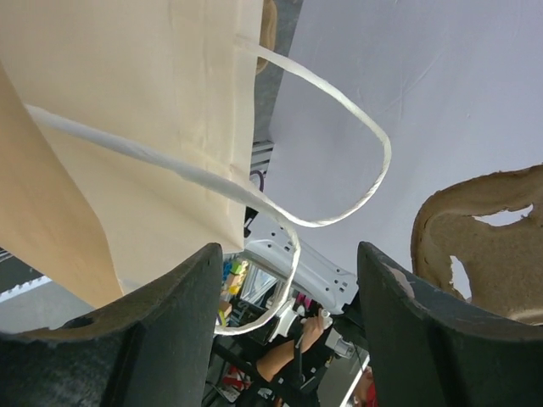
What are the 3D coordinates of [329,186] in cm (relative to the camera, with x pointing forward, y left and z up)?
(81.7, -13.1, 3.7)

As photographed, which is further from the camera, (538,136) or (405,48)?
(405,48)

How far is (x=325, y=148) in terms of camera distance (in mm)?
800

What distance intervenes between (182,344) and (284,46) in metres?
0.713

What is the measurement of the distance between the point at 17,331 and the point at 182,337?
486 millimetres

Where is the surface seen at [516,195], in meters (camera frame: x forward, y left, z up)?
(0.160, -0.112, 0.004)

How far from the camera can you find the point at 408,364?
0.080 m

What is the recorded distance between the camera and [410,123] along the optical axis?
0.703 meters

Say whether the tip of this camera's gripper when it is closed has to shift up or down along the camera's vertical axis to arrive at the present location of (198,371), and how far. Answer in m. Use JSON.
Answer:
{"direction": "down", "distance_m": 0.031}

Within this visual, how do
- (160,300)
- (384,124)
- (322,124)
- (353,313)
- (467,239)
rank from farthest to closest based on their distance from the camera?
(322,124), (384,124), (353,313), (467,239), (160,300)

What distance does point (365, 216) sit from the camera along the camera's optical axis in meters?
0.795

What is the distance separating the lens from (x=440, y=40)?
2.110 ft

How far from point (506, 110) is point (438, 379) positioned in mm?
706

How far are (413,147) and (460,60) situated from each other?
0.567ft

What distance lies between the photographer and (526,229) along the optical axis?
0.137m

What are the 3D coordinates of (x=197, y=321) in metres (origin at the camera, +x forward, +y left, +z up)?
(0.108, 0.022, -0.035)

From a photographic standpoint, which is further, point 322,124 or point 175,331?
point 322,124

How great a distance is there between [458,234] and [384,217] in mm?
644

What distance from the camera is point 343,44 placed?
725mm

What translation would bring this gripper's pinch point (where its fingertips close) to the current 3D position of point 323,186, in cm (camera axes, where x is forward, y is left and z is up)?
(67.5, -11.2, 5.8)

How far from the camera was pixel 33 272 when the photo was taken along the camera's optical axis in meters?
0.445

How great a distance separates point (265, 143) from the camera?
83.4 cm

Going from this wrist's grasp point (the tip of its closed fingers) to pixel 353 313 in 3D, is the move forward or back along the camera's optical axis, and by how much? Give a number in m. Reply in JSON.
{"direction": "forward", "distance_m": 0.394}

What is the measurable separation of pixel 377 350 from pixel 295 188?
2.481 ft

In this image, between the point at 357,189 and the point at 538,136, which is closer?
the point at 538,136

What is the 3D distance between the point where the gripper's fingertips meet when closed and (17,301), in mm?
437

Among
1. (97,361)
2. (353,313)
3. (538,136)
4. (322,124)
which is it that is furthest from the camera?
(322,124)
